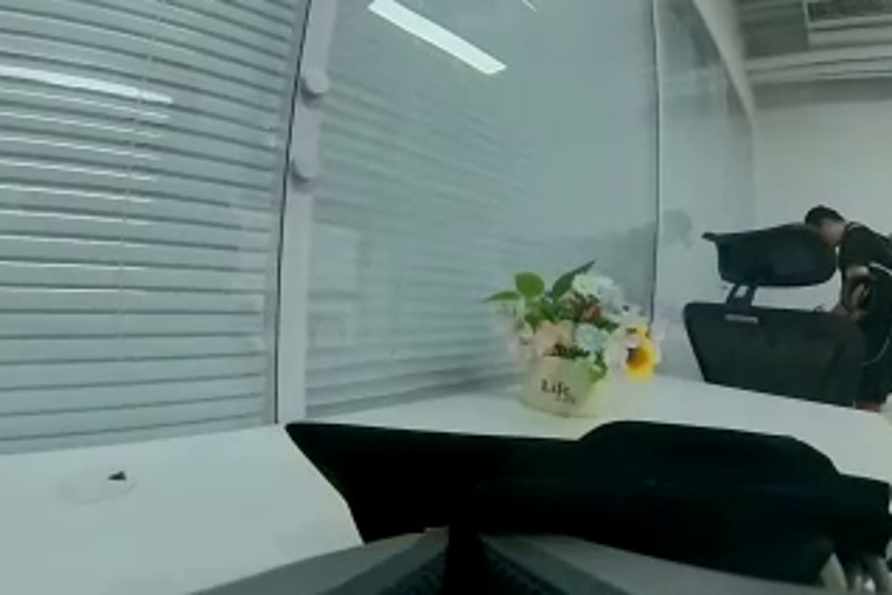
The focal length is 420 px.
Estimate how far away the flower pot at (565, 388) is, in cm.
57.0
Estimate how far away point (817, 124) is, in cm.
235.1
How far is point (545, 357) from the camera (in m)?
0.559
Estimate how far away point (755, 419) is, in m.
0.572
